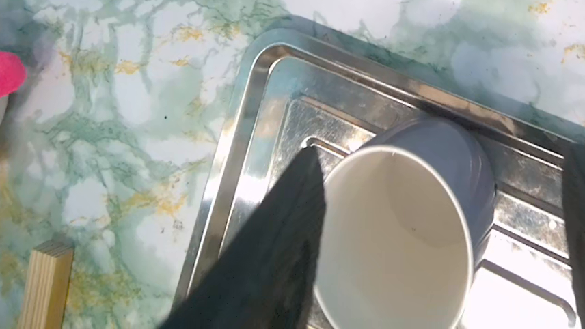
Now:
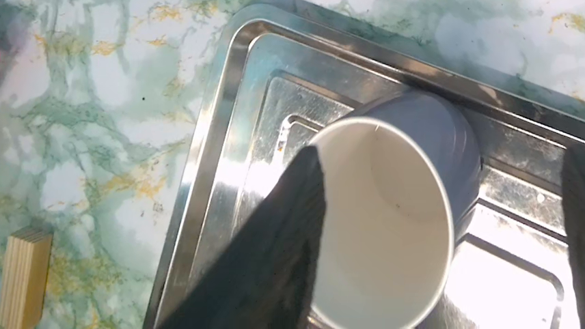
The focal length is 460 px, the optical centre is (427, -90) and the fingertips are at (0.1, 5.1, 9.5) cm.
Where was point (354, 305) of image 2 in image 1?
[371, 324]
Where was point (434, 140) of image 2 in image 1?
[451, 166]
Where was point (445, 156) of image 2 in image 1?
[462, 182]
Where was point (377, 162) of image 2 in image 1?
[394, 187]
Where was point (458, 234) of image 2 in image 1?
[476, 260]
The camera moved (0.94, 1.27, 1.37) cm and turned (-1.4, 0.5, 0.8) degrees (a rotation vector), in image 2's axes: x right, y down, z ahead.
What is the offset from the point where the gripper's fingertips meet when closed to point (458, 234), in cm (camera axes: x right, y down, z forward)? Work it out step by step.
Same point in image 1: (476, 260)
Lens distortion: small
With the camera's turn undone = (476, 260) rotated by (1.4, -0.5, -0.8) degrees = (476, 242)
Parallax in x = 476 - 458 = 18 px
Pixels from centre = 476 - 427 = 49 px
Depth = (focal length · move right - pixels from centre · move ahead) / parallax = (460 · 0.94 - 49 · 1.37) / 18 = (432.4 - 67.13) / 18 = 365.27 / 18 = 20.3 cm
Right of the camera ≈ 1.4 cm
Down from the camera ≈ 13.4 cm
From the fingertips = (right, down, depth) - fingertips = (1.4, 13.4, 20.3) - (0.1, 5.1, 9.5) = (1.3, 8.3, 10.8) cm
Is that point where the fingertips would close? no
